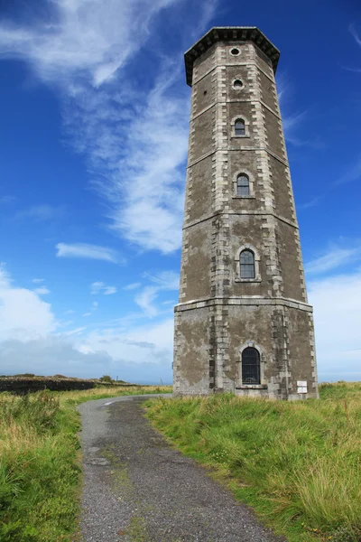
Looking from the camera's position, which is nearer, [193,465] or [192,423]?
[193,465]

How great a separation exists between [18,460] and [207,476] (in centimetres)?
337

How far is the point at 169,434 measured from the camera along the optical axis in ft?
33.4

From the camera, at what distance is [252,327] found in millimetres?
15656

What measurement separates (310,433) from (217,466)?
205 centimetres

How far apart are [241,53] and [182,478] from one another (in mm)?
22859

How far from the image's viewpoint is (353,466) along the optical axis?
5164 millimetres

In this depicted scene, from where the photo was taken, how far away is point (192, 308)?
55.8 ft

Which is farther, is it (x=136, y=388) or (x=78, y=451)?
(x=136, y=388)

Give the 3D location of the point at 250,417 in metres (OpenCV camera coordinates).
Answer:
(1.85, 3.88, 9.26)

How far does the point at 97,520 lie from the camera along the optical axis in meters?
4.75

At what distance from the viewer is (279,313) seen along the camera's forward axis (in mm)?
15664

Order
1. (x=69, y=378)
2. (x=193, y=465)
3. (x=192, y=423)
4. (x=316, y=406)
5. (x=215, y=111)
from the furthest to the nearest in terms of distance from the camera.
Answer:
(x=69, y=378) > (x=215, y=111) > (x=316, y=406) > (x=192, y=423) > (x=193, y=465)

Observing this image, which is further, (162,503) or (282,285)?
(282,285)

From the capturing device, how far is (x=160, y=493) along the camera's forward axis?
5699mm

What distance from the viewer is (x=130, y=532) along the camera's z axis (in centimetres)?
443

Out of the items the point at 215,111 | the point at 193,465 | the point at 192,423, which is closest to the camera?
the point at 193,465

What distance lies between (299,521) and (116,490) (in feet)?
9.63

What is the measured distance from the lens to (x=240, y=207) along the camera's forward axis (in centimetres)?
1770

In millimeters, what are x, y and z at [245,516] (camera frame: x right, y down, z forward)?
(913, 3466, 4945)

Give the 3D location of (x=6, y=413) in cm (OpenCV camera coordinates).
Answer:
(-437, 358, 880)

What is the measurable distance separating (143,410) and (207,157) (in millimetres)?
13451

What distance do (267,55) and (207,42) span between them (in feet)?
13.6
